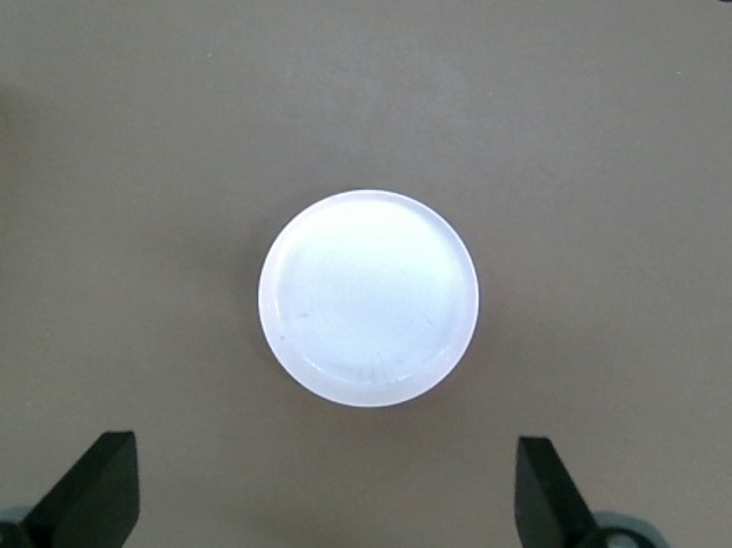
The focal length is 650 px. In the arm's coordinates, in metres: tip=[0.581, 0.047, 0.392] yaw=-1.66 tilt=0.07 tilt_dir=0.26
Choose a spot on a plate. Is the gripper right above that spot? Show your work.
Plate: pixel (369, 290)
Spot straight below the gripper: (370, 265)
Gap right in the image ~ -0.002 m
Gap up in the image ~ -0.021 m
Image right, in the arm's axes = (cos(yaw), sin(yaw)) = (cos(-1.66), sin(-1.66)) = (-0.089, -0.996)
Image up, in the arm's axes = (-sin(yaw), cos(yaw)) = (0.996, -0.089)
Move = gap right * image right + gap up * image up = -0.002 * (-0.089, -0.996) + (-0.021) * (0.996, -0.089) = (-0.021, 0.004) m
Target = tip + move = (0.581, 0.047) + (-0.021, 0.004) = (0.560, 0.051) m
Distance to move = sqrt((-0.021)**2 + 0.004**2) = 0.021 m
Lined up (within 0.02 m)? 0.021 >= 0.02, so no
